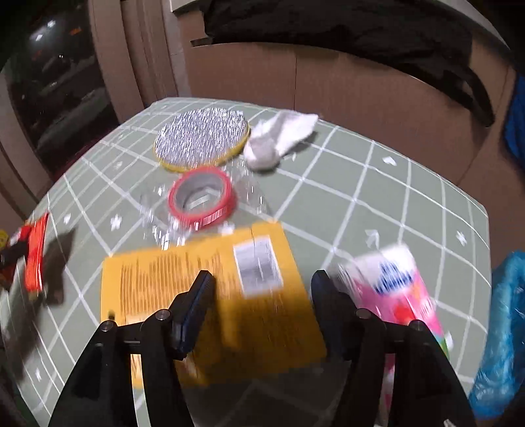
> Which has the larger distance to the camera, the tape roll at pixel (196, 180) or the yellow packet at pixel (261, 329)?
The tape roll.
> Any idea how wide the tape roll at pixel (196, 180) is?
50 millimetres.
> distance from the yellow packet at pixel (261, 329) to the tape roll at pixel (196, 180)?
128 millimetres.
